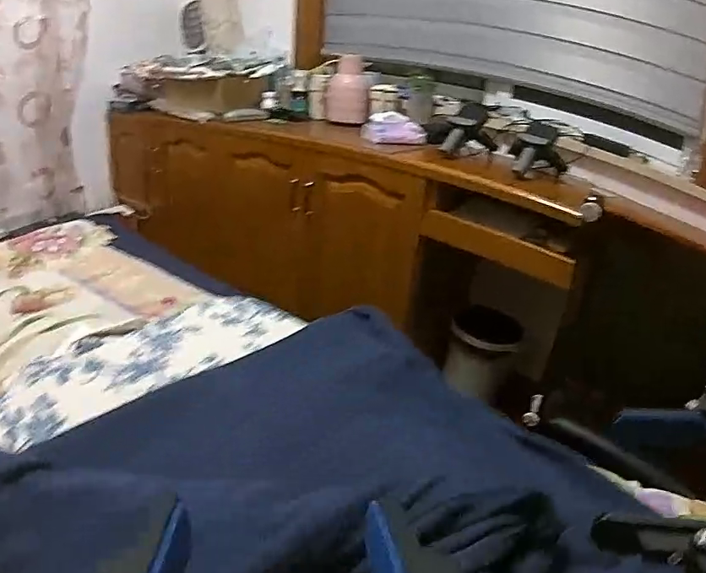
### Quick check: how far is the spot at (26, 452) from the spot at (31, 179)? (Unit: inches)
74.9 in

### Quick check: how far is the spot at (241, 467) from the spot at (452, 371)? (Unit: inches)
54.3 in

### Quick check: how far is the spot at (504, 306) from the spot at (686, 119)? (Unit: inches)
33.6 in

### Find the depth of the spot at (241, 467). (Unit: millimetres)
285 mm

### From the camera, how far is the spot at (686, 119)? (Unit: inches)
47.6 in

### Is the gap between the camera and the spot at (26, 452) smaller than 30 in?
yes

